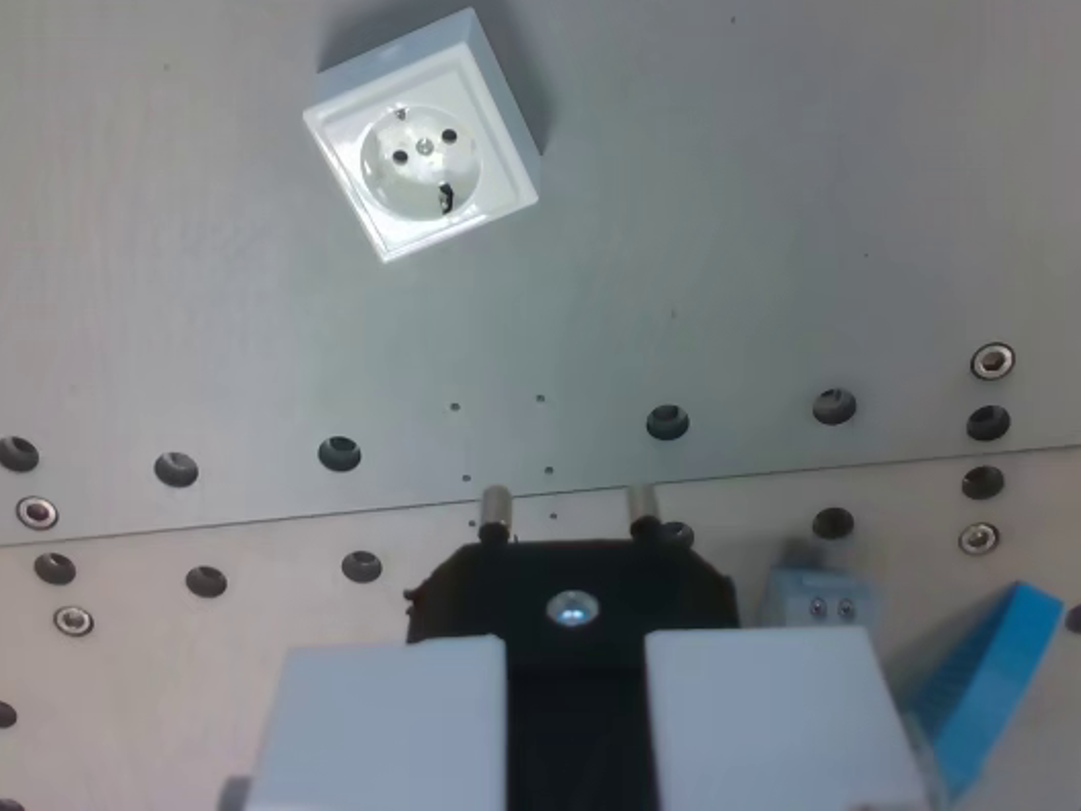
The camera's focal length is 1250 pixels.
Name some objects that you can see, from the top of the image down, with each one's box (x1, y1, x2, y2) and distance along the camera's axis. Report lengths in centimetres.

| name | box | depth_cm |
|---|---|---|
| white power socket | [305, 8, 538, 260] | 43.0 |
| blue plastic block | [905, 584, 1063, 801] | 56.3 |

